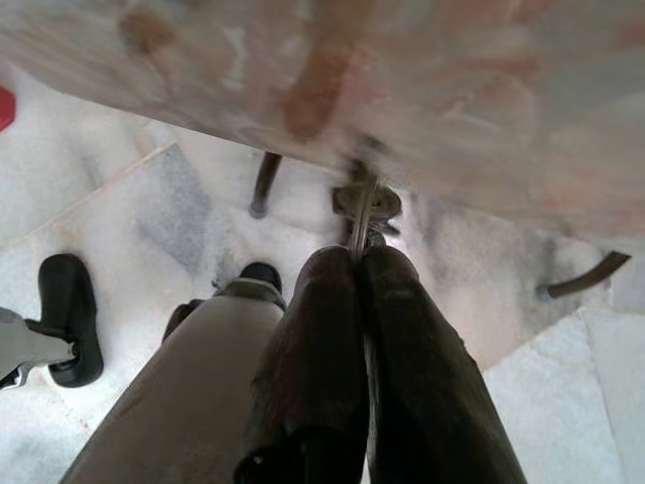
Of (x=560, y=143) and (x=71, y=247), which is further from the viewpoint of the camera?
(x=71, y=247)

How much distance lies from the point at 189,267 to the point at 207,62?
0.456 meters

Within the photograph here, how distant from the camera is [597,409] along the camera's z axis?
67.3cm

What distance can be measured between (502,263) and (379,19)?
1.960ft

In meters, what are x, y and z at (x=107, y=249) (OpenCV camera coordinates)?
(-0.325, 0.020, 0.623)

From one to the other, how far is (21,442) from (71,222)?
1.129 ft

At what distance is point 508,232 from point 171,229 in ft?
1.763

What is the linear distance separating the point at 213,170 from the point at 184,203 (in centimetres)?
6.6

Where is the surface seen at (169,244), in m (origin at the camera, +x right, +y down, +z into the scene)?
(-0.230, 0.012, 0.627)

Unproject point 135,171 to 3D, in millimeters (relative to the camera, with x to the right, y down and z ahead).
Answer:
(-282, -100, 624)

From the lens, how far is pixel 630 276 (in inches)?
26.57

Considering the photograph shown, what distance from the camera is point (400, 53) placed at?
15.9 cm

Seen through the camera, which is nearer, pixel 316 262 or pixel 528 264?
pixel 316 262

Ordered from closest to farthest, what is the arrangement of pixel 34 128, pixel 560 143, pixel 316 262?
pixel 316 262 → pixel 560 143 → pixel 34 128

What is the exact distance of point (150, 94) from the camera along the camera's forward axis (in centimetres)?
30.6

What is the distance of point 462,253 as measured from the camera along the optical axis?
0.654 m

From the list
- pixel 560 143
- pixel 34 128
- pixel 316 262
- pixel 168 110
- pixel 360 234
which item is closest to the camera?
pixel 316 262

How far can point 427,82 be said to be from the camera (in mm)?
176

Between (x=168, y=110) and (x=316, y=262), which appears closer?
(x=316, y=262)

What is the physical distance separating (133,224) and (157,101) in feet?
1.166

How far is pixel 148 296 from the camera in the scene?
0.626 metres

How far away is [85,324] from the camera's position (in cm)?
59.2

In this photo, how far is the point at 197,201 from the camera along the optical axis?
2.062 feet
